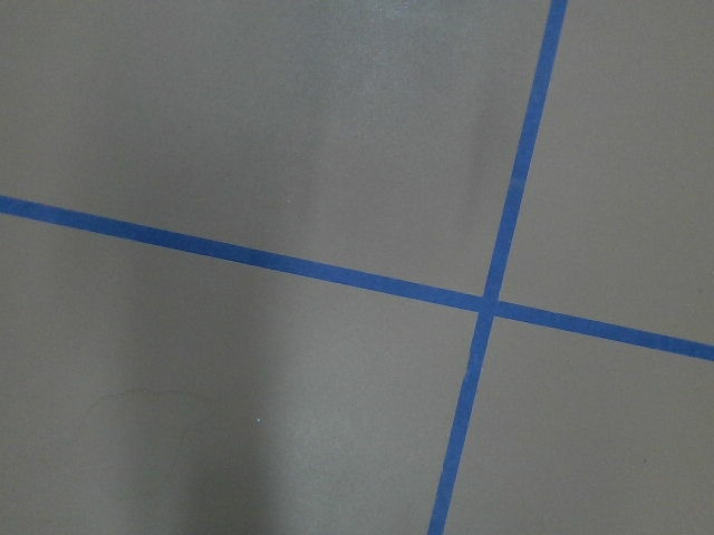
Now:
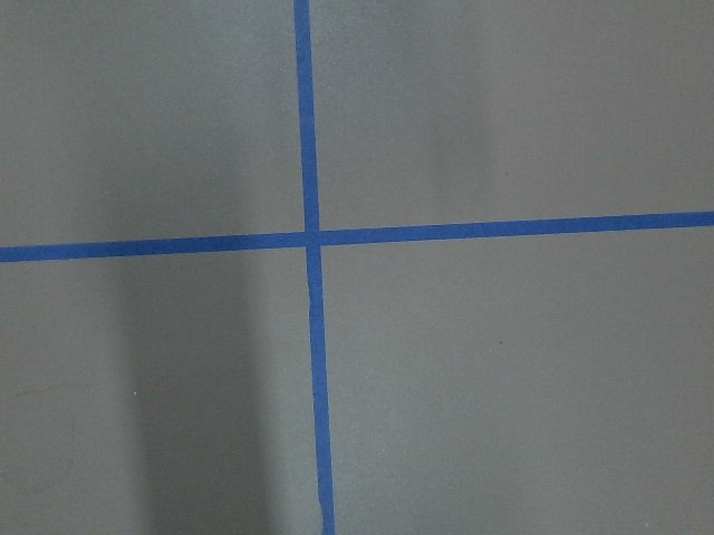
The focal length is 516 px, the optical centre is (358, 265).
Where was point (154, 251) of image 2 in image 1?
[323, 276]
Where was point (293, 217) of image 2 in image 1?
[475, 281]
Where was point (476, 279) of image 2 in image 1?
[638, 389]
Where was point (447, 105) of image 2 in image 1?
[661, 207]
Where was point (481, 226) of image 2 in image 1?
[658, 338]
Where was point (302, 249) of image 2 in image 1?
[475, 314]
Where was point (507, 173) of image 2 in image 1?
[698, 291]
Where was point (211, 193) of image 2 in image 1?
[399, 232]
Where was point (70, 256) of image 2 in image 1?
[234, 259]
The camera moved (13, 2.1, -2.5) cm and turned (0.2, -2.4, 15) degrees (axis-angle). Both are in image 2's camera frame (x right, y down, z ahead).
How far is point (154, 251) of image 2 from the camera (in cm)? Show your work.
Match in image 1: (323, 276)
Lens distortion: small
Corrected for the turn = (323, 276) rotated by (-0.2, 2.4, -15) degrees = (349, 284)
Disparity in x = 349 - 154 = 195 px
Pixels from centre = 349 - 358 = -9 px
Depth = (focal length * move right - pixels from centre * move ahead) / disparity = (516 * 13 - (-9) * (-2.5)) / 195 = (6708 - 22.5) / 195 = 6685.5 / 195 = 34.3 cm
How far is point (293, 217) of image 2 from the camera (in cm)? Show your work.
Match in image 1: (475, 281)
Lens distortion: small
Corrected for the turn = (475, 281) rotated by (-0.2, 2.4, -15) degrees = (498, 249)
Disparity in x = 498 - 293 = 205 px
Pixels from centre = 498 - 358 = 140 px
Depth = (focal length * move right - pixels from centre * move ahead) / disparity = (516 * 13 - 140 * (-2.5)) / 205 = (6708 - (-350)) / 205 = 7058 / 205 = 34.4 cm
